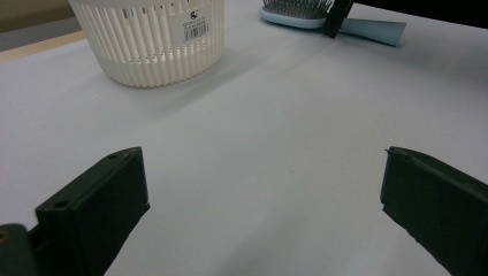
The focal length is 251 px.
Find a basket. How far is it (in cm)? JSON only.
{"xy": [155, 39], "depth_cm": 23.5}
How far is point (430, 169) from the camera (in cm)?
7.1
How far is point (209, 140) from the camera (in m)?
0.22
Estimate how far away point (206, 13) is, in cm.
24.3
